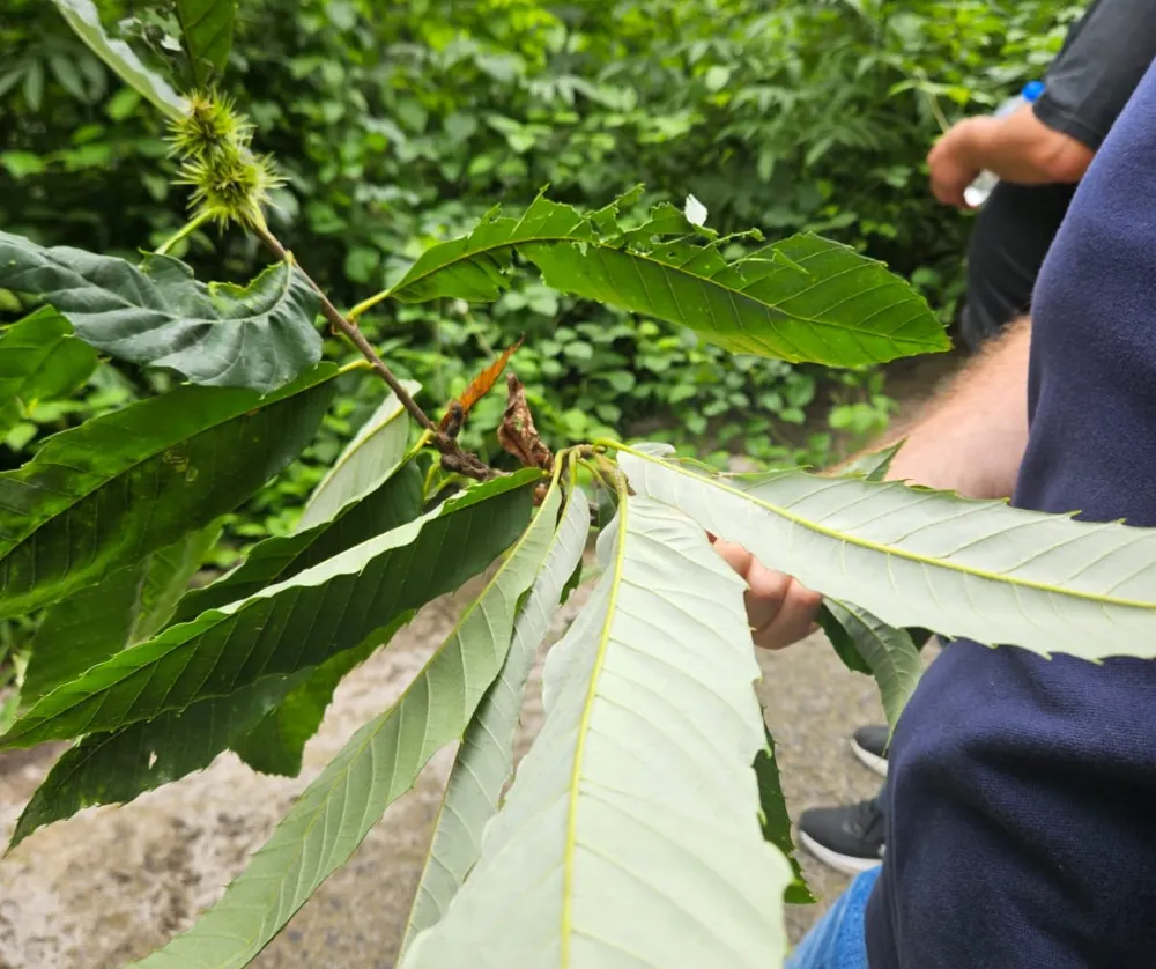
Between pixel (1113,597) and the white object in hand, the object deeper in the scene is the white object in hand.
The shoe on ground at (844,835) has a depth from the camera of 1609 mm.
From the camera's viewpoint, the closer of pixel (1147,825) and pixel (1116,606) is pixel (1116,606).
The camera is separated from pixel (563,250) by 737 mm.
